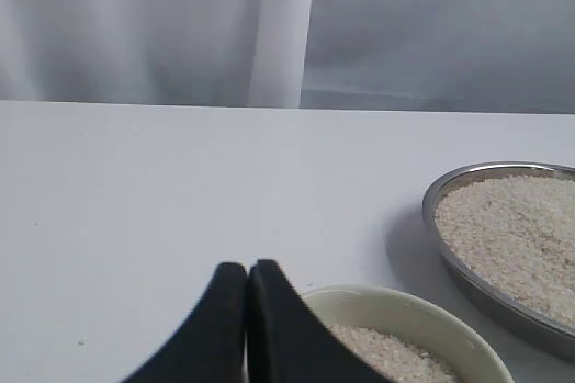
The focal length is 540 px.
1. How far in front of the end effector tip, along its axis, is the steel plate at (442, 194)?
approximately 309mm
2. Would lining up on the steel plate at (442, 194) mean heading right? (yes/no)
yes
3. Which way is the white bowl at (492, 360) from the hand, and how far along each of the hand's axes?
126mm right, 114mm down, 128mm forward
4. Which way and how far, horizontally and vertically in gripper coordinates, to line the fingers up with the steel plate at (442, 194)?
162mm right, 97mm down
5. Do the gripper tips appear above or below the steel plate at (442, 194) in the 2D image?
below
